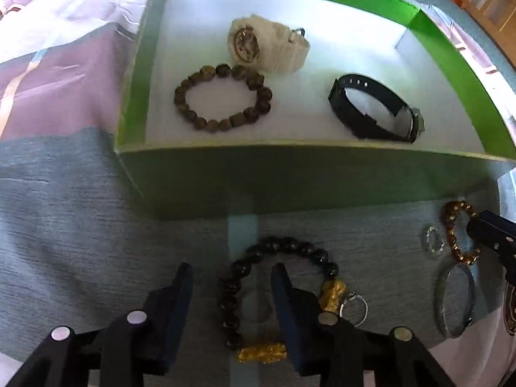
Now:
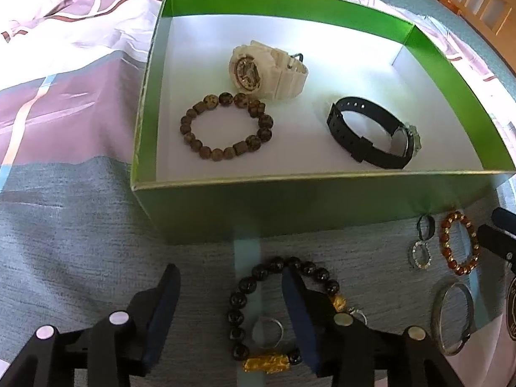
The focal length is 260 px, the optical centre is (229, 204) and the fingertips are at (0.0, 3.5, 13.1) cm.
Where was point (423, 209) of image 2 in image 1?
[426, 193]
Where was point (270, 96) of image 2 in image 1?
[269, 69]
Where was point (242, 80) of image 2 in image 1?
[241, 52]
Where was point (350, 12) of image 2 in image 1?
out of view
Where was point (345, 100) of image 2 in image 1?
[348, 77]
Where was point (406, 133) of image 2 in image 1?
[410, 114]
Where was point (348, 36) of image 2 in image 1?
[352, 16]
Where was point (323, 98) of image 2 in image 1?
[325, 76]
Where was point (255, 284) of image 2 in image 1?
[250, 266]
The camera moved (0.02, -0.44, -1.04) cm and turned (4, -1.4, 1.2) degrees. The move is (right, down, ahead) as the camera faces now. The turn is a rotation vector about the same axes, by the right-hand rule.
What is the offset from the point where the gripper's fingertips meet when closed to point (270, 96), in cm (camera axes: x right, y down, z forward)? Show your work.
In image 1: (269, 69)
Lens distortion: too large to triangulate
Depth ≈ 18.3 cm
Right of the camera ≈ 3.1 cm
Down from the camera ≈ -8.2 cm
Offset = (right, down, depth) − fingertips = (3.1, -8.2, 18.3) − (0.0, 3.5, 13.1) = (3.1, -11.7, 5.2) cm
Between the fingers? no
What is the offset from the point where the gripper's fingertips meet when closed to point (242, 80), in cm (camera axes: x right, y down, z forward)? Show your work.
In image 1: (241, 52)
Lens distortion: too large to triangulate
Depth ≈ 18.8 cm
Right of the camera ≈ 1.0 cm
Down from the camera ≈ -9.8 cm
Offset = (right, down, depth) − fingertips = (1.0, -9.8, 18.8) − (0.0, 3.5, 13.1) = (1.0, -13.3, 5.7) cm
Between the fingers? no
